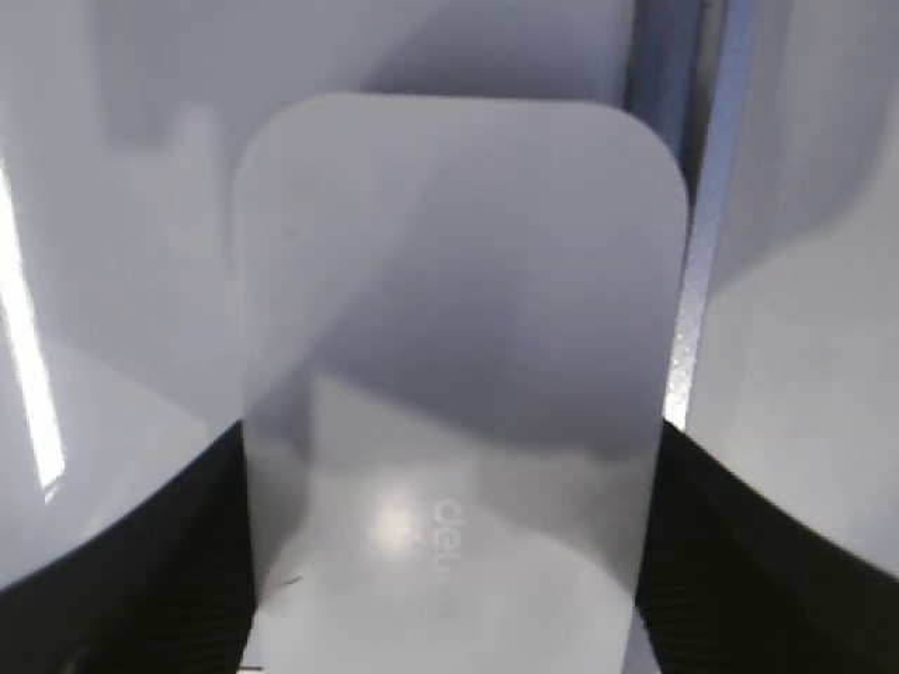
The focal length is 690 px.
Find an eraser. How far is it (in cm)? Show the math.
Location: (458, 353)
Edges: (257, 384), (663, 384)
Size in the image = 663 - 257 = 406 px
True size ≈ 5.7 cm
Depth = focal length * true size / size in the image = 690 * 5.7 / 406 = 9.7 cm
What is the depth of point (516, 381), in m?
0.097
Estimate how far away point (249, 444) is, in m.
0.101
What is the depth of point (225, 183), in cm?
12.4
